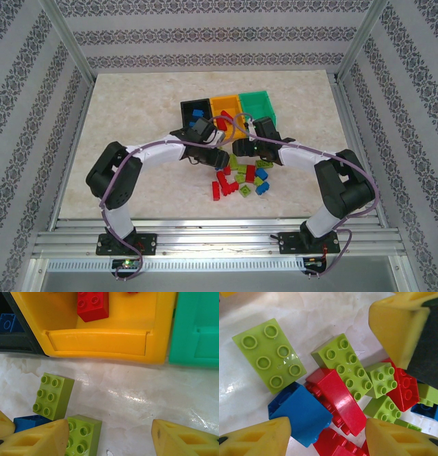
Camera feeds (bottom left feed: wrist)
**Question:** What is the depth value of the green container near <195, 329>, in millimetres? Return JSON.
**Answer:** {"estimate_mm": 80}

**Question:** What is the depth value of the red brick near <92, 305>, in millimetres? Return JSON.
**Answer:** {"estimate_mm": 146}

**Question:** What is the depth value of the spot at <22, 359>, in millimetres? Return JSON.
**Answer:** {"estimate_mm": 202}

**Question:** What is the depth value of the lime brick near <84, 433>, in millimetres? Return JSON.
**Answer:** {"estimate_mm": 129}

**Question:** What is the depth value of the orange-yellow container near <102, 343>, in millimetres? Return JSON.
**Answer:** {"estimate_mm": 114}

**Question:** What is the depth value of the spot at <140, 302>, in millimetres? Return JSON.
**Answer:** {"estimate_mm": 148}

